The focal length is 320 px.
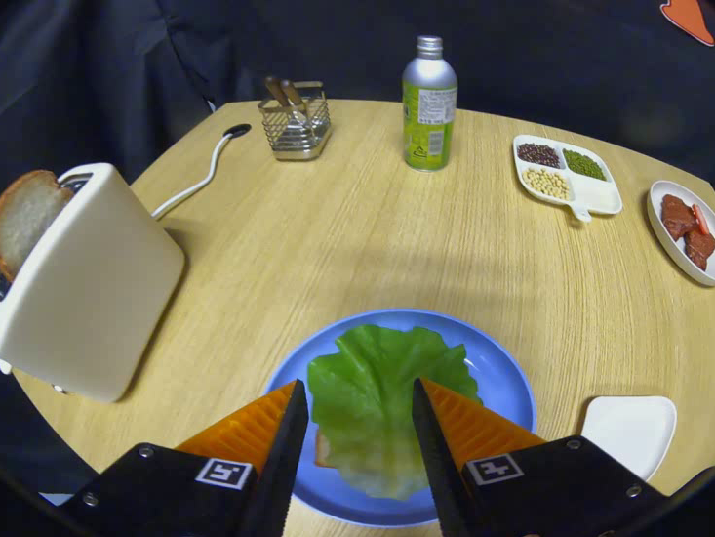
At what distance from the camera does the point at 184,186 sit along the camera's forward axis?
45.4cm

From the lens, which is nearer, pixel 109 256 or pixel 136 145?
pixel 109 256

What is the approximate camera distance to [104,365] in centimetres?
21.6

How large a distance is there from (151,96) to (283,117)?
2.216ft

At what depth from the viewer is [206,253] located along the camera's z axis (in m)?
0.36

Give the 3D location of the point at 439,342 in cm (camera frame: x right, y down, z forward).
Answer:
(6.6, 6.9, 24.7)

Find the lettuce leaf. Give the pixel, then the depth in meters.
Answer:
(375, 389), 0.223 meters

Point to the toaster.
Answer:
[81, 286]

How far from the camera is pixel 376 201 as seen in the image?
0.38 m

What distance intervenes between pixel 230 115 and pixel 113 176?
1.671ft

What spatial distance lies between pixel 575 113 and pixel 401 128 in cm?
37.4

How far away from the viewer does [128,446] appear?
21.4 cm

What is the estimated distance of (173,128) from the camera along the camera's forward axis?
31.29 inches

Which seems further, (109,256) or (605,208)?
(605,208)

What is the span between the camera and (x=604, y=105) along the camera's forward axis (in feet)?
1.33

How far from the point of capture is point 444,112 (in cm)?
32.3

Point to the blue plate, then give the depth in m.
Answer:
(506, 380), 0.217 m

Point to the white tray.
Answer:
(629,433)

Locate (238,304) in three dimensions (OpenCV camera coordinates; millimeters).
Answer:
(-123, 43, 314)

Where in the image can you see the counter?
(351, 223)

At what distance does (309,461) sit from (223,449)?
0.537 ft

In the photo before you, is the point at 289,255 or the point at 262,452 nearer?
the point at 262,452
